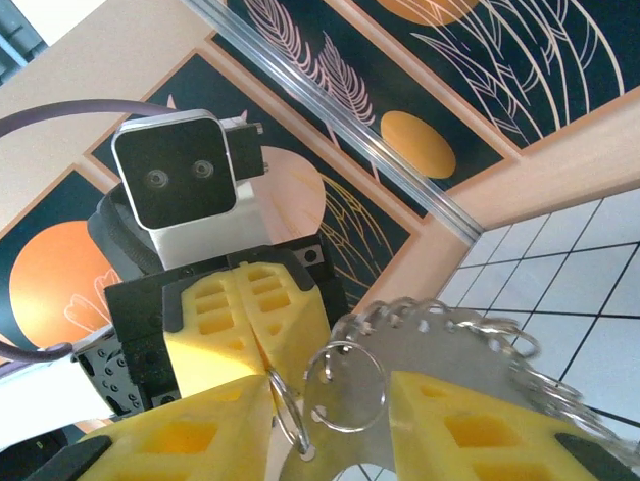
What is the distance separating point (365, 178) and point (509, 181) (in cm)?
29.8

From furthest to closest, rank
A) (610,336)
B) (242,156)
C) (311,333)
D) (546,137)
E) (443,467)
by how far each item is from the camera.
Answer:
(546,137), (610,336), (242,156), (311,333), (443,467)

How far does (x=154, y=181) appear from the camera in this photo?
0.161m

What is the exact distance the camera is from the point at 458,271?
0.819m

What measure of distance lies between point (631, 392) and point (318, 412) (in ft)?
1.139

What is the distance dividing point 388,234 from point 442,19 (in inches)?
17.50

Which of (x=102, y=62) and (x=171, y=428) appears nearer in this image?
(x=171, y=428)

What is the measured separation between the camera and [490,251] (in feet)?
2.457

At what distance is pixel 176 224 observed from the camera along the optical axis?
17.1 cm

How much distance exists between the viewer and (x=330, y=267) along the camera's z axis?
20.1 centimetres

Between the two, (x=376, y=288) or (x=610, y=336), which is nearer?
(x=610, y=336)

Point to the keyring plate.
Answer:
(454, 347)

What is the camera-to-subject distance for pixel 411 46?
60.6cm

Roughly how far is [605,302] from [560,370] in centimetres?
8.8

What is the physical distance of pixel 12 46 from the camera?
8.237 ft

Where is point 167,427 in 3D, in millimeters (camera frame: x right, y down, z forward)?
(-27, 33, 70)

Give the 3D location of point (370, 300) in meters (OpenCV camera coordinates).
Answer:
(0.106, 0.127, 0.852)

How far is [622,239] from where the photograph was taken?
0.468 m
